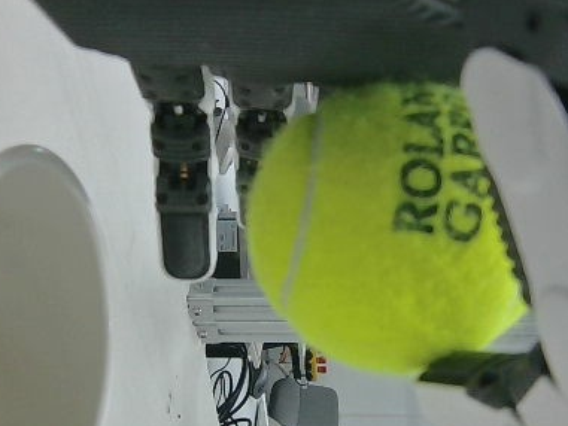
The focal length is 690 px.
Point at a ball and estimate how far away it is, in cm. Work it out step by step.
Pixel: (391, 243)
Opposite edges: (332, 94), (415, 373)
Size in pixels = √((415 - 332)² + (373 - 94)²) = 291 px
Real size ≈ 5.0 cm
Depth = focal length · real size / size in pixels = 690 · 5.0 / 291 = 11.9 cm
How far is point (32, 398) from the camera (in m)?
0.220
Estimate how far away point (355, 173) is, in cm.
11.0
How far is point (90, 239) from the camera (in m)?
0.220
